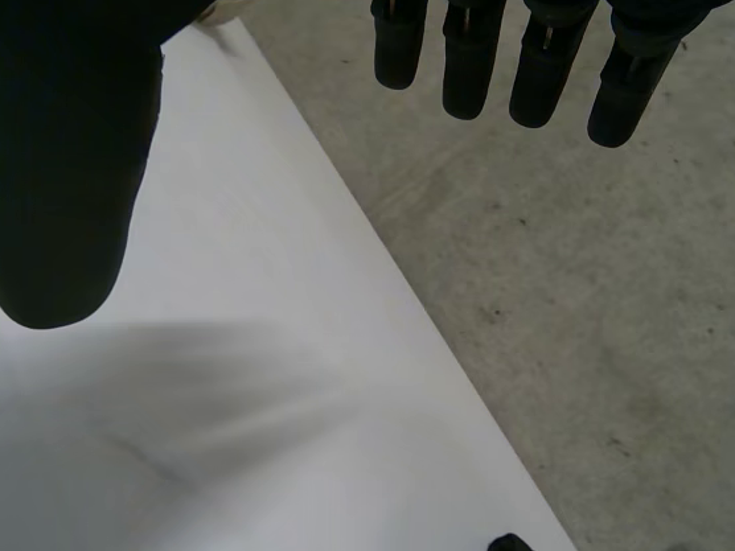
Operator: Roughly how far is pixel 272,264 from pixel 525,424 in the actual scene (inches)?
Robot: 15.8 in.
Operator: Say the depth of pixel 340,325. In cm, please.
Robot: 43.2 cm.
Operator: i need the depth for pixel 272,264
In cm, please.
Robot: 40.5 cm.
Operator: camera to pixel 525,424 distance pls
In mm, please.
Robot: 635 mm.
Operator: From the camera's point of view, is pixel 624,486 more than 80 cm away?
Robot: No.
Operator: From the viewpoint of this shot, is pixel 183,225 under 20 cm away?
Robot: No.
